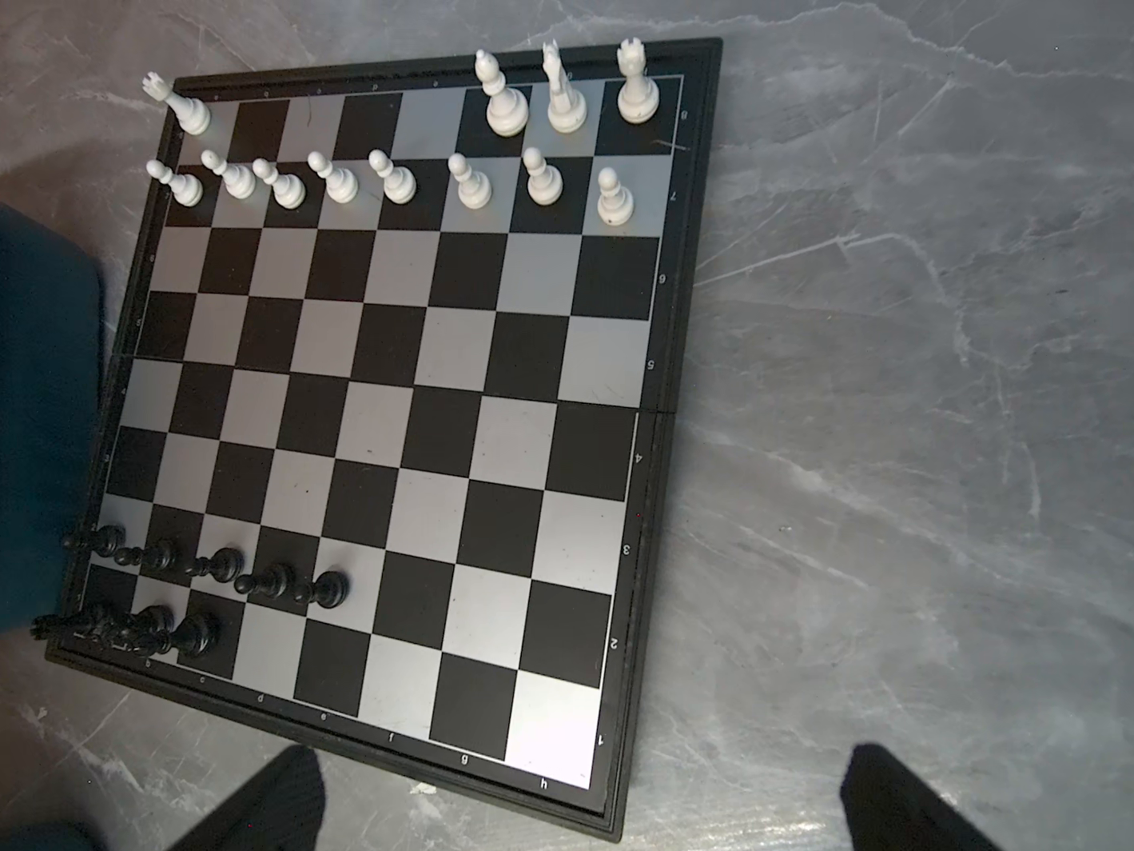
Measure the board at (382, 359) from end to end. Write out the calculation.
Physical span ~ 31.5 cm
Endpoints: (333, 751), (421, 61)
Span in the image = sqrt((421 - 333)**2 + (751 - 61)**2) = 696 px
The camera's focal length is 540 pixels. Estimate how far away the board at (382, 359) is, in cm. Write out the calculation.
Distance = focal length * physical span / span in the image = 540 * 31.5 / 696 = 24.4 cm
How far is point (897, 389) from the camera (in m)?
0.222
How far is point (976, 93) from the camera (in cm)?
22.8
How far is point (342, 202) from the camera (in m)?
0.277
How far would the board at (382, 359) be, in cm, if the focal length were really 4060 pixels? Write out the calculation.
Distance = focal length * physical span / span in the image = 4060 * 31.5 / 696 = 183.8 cm
